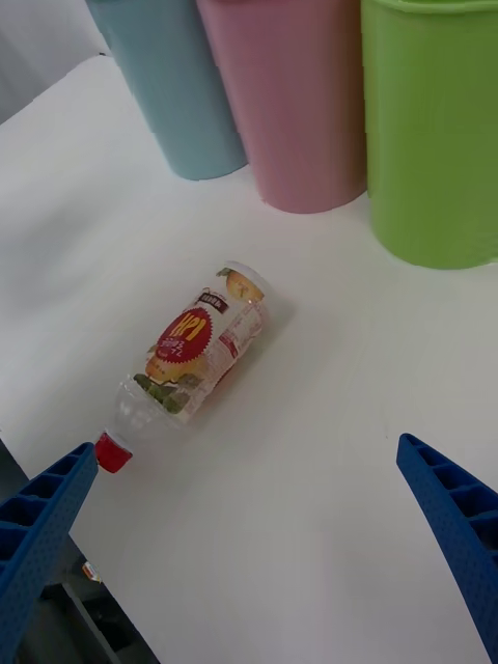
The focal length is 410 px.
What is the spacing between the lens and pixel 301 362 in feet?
1.24

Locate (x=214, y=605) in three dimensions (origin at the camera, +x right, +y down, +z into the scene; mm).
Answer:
(-22, 200, 299)

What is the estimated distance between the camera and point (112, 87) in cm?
76.0

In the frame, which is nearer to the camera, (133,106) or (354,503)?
(354,503)

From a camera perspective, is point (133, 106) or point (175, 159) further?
point (133, 106)

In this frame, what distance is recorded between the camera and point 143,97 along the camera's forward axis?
18.29 inches

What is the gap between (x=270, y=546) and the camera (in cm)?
30.9

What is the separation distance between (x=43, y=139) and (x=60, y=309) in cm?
42.1

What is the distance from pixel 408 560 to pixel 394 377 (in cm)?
14.0

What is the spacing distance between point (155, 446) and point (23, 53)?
1280 mm

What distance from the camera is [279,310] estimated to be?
414 millimetres

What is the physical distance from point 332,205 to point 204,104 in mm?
185

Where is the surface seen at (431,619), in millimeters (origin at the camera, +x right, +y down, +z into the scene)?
(122, 186, 263)

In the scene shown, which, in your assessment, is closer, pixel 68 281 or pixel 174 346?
pixel 174 346

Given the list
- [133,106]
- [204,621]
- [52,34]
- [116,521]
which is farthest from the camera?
[52,34]

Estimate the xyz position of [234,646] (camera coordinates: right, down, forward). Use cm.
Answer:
(-0.7, 21.9, 28.3)

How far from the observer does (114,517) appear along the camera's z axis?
35.1 centimetres

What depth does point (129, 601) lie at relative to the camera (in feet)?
1.03

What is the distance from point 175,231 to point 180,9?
0.22 metres

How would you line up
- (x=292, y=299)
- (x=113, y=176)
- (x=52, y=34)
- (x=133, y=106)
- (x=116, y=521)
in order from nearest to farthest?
(x=116, y=521) < (x=292, y=299) < (x=113, y=176) < (x=133, y=106) < (x=52, y=34)

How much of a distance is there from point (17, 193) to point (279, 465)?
0.61 metres

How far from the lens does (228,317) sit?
1.162 feet

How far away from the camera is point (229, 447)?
356mm
